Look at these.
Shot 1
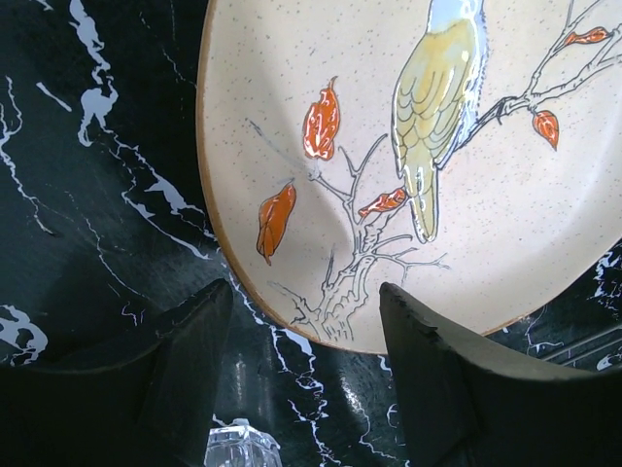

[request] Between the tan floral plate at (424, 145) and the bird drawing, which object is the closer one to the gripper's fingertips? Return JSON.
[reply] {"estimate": "tan floral plate"}
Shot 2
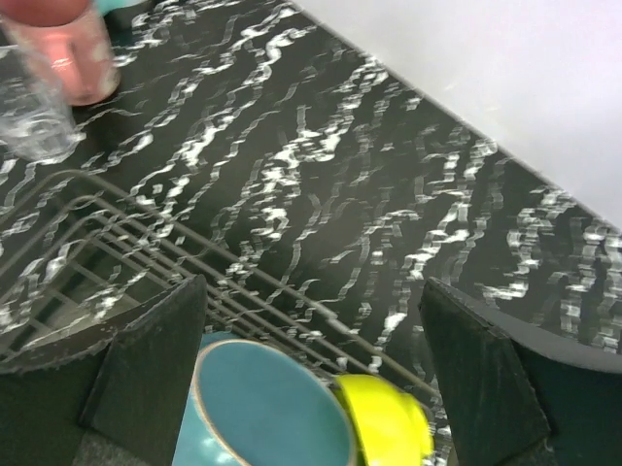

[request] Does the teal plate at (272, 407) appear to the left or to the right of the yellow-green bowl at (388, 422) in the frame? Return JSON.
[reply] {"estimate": "left"}
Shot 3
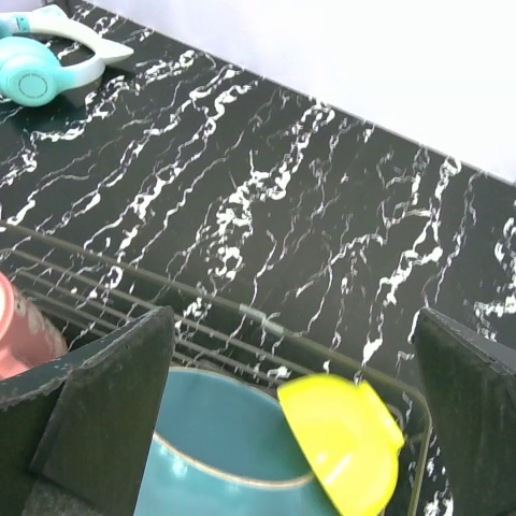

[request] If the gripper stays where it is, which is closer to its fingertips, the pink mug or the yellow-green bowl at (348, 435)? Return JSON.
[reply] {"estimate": "yellow-green bowl"}
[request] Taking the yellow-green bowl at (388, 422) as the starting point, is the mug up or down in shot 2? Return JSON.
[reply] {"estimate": "up"}
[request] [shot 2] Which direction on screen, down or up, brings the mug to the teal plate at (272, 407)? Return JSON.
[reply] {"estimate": "down"}
